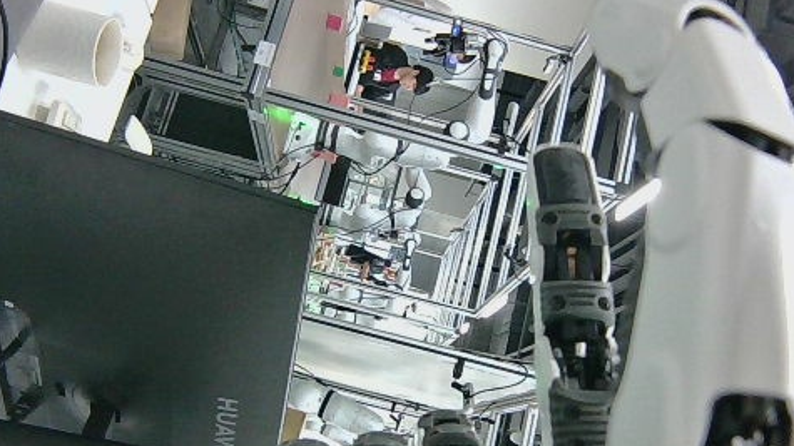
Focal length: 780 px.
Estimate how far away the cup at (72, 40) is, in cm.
90.6
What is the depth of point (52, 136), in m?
0.552
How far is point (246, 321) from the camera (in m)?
0.622
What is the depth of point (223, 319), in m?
0.624
